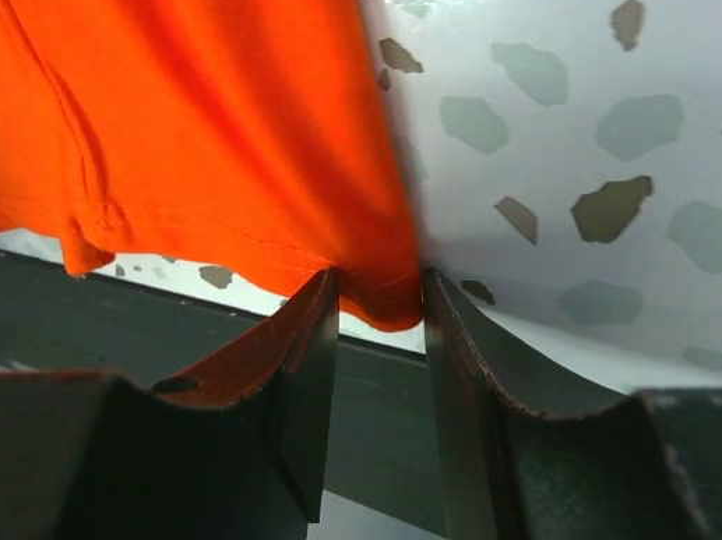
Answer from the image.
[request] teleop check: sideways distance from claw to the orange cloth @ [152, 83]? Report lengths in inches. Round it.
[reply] left by 2
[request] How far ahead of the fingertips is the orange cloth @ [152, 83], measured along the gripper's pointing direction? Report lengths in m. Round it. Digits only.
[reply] 0.03
